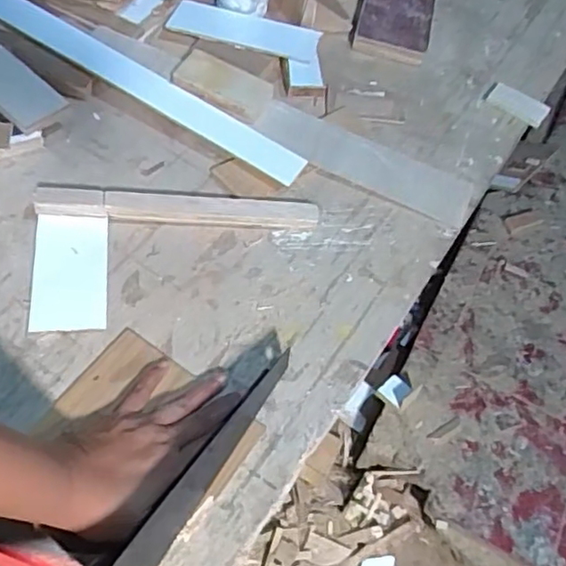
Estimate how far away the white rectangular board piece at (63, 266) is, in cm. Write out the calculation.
Edges: (68, 215), (67, 332)
Real span ≈ 10.6 cm
Span in pixels = sqrt((68 - 67)^2 + (332 - 215)^2) = 117 px
Focal length ≈ 620 px
Distance = focal length * real span / span in pixels = 620 * 10.6 / 117 = 56.2 cm
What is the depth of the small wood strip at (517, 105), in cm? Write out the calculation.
Edges: (489, 88), (544, 119)
Real span ≈ 7.7 cm
Span in pixels = sqrt((544 - 489)^2 + (119 - 88)^2) = 63 px
Distance = focal length * real span / span in pixels = 620 * 7.7 / 63 = 75.8 cm
